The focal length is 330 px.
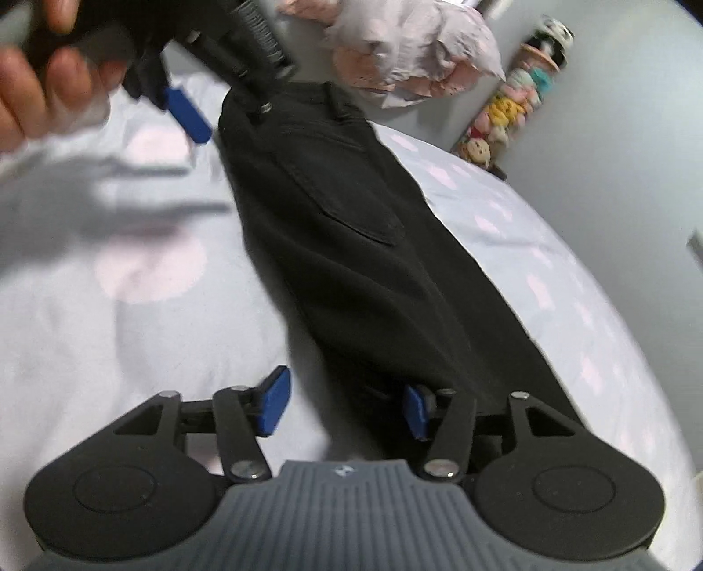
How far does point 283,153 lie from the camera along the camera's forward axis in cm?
19.3

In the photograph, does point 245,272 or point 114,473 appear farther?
point 245,272

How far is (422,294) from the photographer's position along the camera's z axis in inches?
6.22

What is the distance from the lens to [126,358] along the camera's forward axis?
124 mm

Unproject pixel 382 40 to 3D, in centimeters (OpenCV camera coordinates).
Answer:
(11.4, -79.3, 78.4)

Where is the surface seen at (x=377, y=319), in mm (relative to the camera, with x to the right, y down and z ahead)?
(14, 10, 140)

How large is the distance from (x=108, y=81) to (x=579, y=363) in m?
0.548

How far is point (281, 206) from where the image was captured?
0.186 metres

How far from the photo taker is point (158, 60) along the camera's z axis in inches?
5.37

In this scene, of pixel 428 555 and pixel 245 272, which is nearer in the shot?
pixel 428 555

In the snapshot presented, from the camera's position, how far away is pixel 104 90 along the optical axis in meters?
0.123

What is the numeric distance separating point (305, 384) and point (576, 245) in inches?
70.20

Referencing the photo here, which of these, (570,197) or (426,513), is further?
(570,197)

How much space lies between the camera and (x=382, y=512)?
4.7 centimetres

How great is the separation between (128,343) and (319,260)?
0.333ft

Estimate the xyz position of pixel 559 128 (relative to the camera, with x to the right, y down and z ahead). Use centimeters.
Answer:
(113.2, -89.0, 130.3)

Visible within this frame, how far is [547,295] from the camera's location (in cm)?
43.8

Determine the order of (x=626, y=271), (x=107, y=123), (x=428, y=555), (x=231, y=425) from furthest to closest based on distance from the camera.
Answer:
(x=626, y=271) → (x=107, y=123) → (x=231, y=425) → (x=428, y=555)

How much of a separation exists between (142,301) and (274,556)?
0.149m

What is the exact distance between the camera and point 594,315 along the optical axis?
55.3 cm

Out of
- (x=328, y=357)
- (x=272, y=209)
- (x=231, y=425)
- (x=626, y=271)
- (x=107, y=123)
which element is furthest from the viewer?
(x=626, y=271)

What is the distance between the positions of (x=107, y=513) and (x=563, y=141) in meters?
1.942

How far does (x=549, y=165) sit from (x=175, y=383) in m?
1.887
